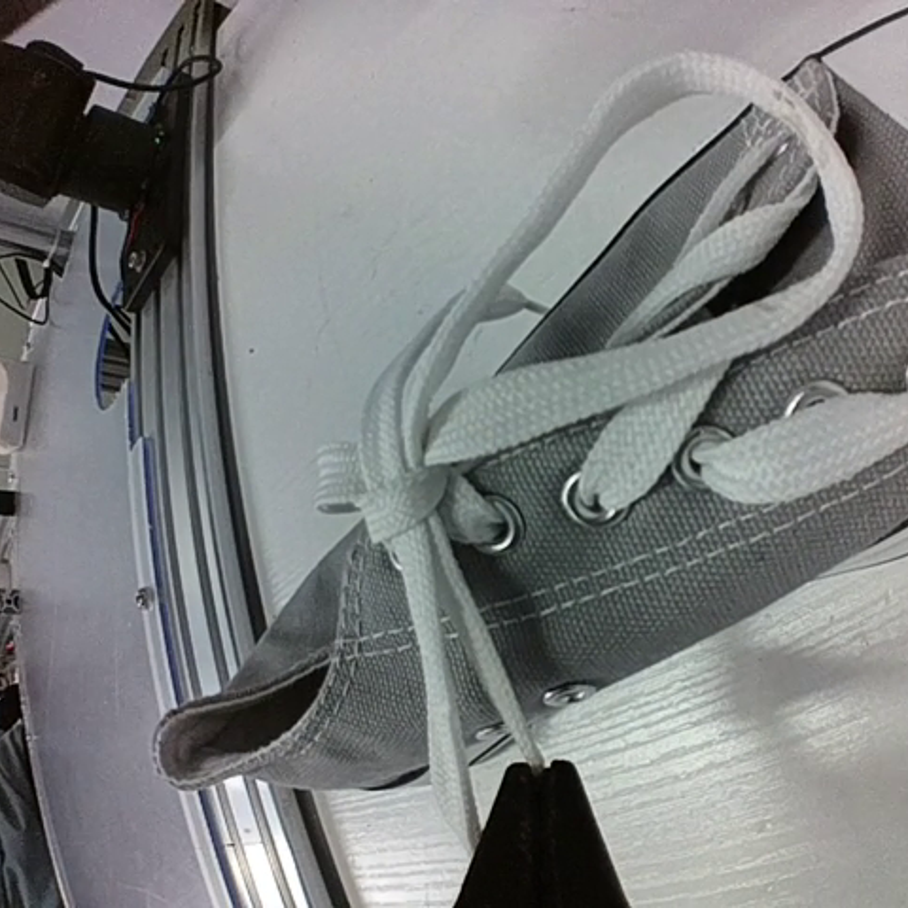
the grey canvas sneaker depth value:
8 cm
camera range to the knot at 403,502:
9 cm
